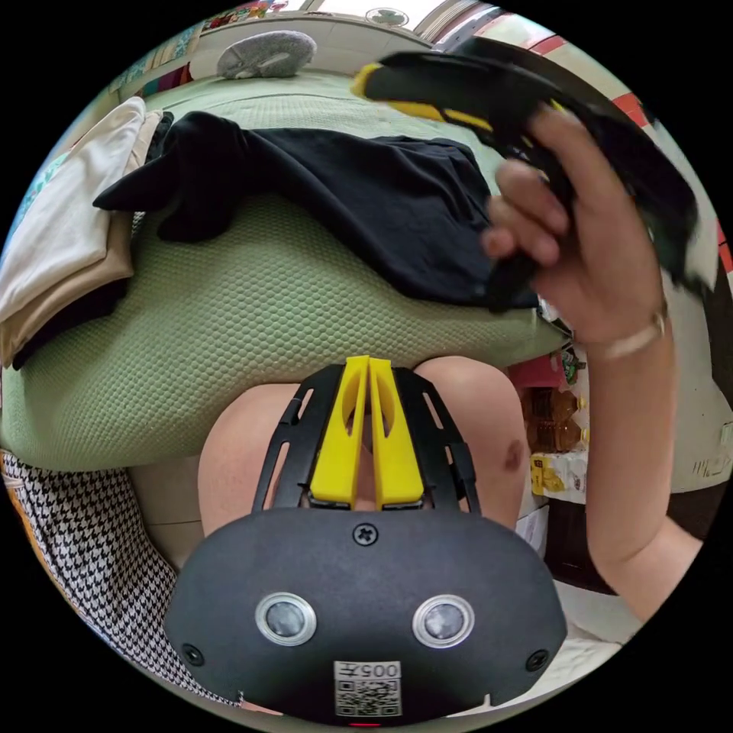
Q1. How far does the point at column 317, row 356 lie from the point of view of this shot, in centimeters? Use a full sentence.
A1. From the lens, the point at column 317, row 356 is about 17.2cm away.

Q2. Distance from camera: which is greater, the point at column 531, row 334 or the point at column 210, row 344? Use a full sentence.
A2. Of the point at column 531, row 334 and the point at column 210, row 344, the one farther from the camera is the point at column 531, row 334.

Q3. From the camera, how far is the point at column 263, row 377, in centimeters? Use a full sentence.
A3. Relative to the camera, the point at column 263, row 377 sits at a depth of 16.1cm.

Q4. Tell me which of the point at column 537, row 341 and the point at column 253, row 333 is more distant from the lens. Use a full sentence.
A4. Comparing the point at column 537, row 341 with the point at column 253, row 333, the object at greater depth is the point at column 537, row 341.

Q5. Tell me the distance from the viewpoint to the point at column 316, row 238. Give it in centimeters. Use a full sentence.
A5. The camera sees the point at column 316, row 238 at a depth of 17.2cm.

